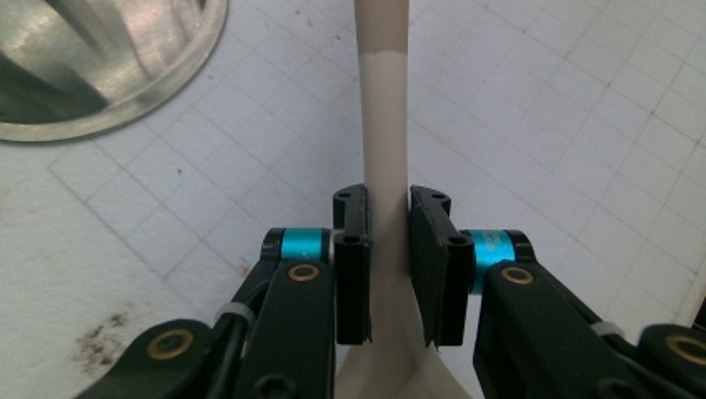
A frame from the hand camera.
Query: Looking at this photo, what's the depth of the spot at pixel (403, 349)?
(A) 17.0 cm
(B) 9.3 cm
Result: (B)
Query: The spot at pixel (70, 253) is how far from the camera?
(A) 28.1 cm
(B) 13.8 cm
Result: (B)
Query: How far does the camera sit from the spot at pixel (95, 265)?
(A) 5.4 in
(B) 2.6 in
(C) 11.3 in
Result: (A)
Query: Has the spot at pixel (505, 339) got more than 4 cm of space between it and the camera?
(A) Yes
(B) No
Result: (A)
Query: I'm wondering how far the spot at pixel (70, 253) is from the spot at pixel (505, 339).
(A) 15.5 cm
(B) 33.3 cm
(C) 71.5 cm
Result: (A)
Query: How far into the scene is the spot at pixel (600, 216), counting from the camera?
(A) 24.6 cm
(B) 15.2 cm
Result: (B)
